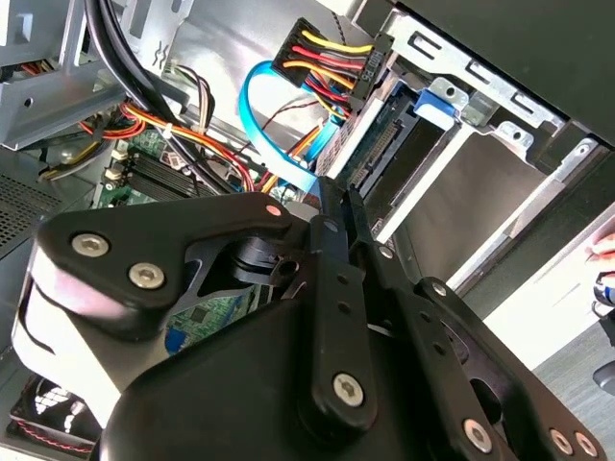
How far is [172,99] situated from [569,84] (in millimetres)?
275

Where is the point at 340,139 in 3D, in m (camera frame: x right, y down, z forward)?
(0.019, -0.049, 0.211)

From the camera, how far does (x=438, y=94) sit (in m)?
0.154

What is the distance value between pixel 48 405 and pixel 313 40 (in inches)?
14.21

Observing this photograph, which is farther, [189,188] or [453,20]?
[189,188]

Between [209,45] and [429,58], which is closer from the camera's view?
[429,58]

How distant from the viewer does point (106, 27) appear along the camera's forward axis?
17.9cm

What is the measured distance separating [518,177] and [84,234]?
0.205m

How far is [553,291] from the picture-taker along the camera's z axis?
394 mm

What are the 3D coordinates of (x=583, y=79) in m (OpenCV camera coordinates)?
(0.099, -0.053, 0.134)

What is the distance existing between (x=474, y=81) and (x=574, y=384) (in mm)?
1986

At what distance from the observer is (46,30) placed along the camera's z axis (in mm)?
246

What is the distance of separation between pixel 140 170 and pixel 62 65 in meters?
0.136

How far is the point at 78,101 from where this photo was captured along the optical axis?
23.5cm

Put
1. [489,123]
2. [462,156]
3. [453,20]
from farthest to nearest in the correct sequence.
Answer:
[462,156] > [489,123] > [453,20]

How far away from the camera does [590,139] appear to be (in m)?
0.151

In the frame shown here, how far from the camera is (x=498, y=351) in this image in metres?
0.099

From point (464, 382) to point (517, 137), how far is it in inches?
4.89

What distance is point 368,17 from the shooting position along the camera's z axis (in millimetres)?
133

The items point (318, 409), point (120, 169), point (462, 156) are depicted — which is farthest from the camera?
point (120, 169)

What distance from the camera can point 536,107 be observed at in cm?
14.4

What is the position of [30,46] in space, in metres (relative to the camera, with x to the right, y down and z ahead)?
(-0.176, -0.116, 0.239)

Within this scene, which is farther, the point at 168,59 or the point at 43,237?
the point at 168,59
